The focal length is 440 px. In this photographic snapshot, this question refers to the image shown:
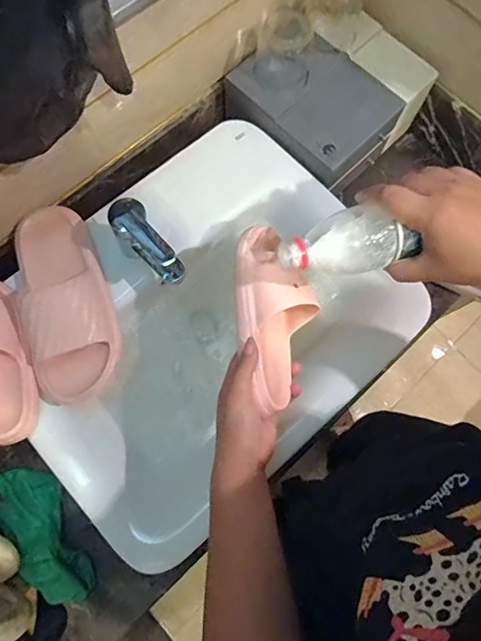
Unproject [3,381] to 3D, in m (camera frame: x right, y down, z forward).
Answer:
(-0.309, 0.080, 0.569)

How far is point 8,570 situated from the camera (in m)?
0.55

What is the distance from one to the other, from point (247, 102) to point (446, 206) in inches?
16.60

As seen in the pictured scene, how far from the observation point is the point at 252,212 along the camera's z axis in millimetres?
670

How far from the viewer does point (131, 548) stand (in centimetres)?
52.6

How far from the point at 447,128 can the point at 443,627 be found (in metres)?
0.76

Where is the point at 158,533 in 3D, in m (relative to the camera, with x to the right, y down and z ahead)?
(-0.102, 0.266, 0.544)

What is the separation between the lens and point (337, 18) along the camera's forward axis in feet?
2.18

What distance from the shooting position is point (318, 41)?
68.5 cm

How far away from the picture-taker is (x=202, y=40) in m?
0.62

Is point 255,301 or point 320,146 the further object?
point 320,146

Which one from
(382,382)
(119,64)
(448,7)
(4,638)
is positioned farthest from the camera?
(382,382)

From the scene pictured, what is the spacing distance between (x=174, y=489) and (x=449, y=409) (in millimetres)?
1085

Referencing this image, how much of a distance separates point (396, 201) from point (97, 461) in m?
0.48

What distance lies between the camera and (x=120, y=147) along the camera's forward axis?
640mm

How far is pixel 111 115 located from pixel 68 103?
144mm

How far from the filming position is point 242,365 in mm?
445

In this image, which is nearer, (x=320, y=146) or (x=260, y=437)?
(x=260, y=437)

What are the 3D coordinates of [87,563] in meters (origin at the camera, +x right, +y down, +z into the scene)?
(-0.213, 0.337, 0.605)

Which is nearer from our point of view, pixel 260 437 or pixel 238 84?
pixel 260 437

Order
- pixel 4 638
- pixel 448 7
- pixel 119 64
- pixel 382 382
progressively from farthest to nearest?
pixel 382 382 → pixel 448 7 → pixel 4 638 → pixel 119 64

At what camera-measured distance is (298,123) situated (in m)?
0.64

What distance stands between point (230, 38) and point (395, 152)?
0.35 meters
